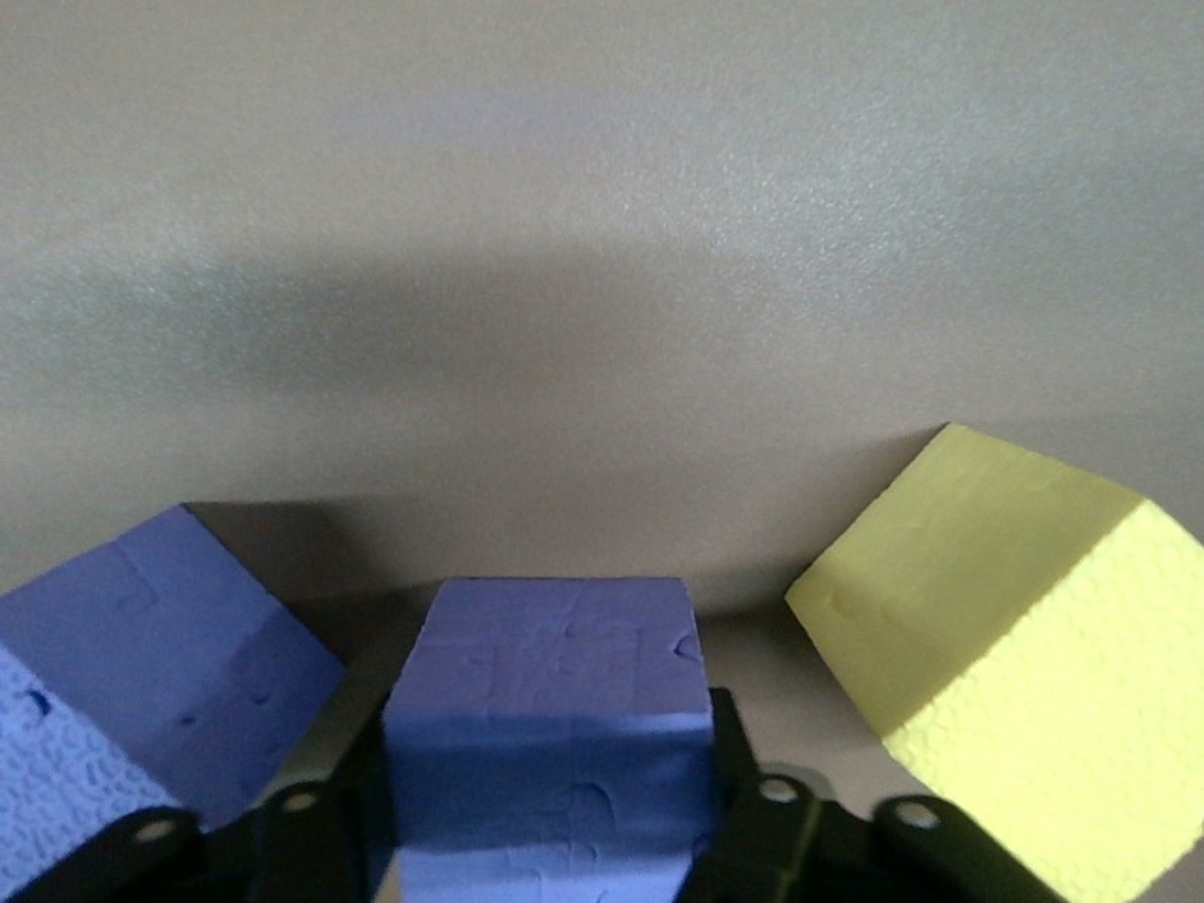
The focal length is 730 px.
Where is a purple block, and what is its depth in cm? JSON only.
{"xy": [548, 723], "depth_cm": 12.6}
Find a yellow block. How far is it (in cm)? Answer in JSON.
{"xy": [1016, 659], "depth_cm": 11.6}
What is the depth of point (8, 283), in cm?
16.5
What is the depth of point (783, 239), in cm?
16.2
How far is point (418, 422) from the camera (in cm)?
17.3
